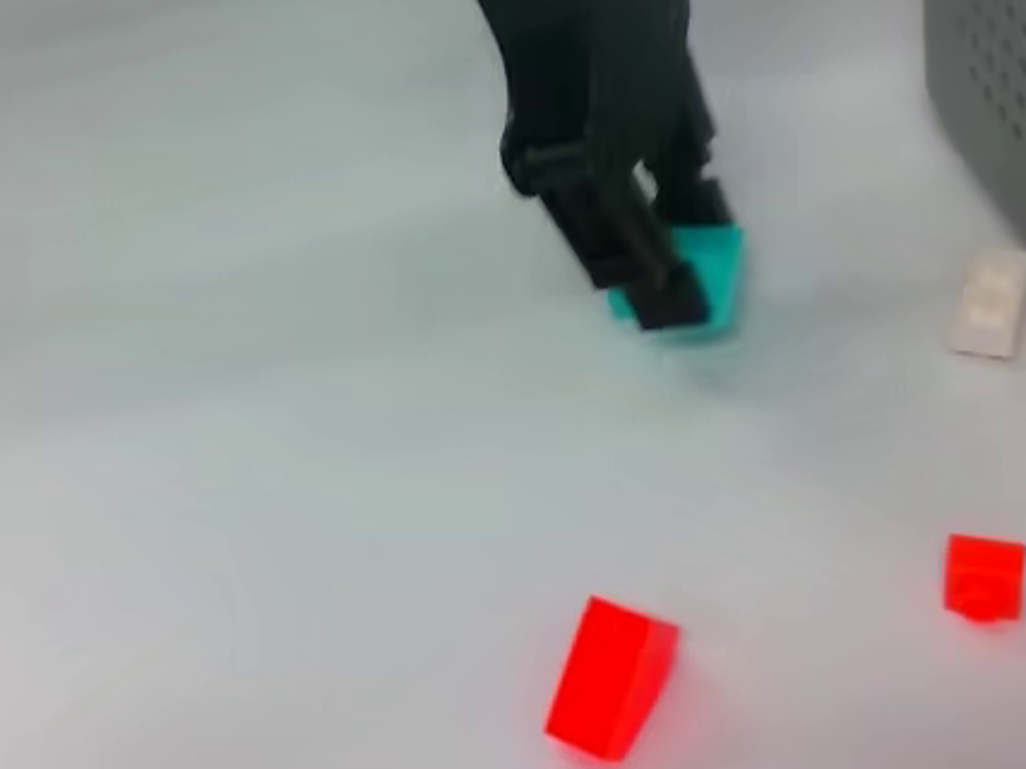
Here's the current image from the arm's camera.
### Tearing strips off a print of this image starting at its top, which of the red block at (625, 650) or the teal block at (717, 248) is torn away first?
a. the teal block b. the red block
a.

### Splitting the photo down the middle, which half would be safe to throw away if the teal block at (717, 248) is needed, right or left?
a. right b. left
b.

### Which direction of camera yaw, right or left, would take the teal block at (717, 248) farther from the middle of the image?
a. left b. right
a.

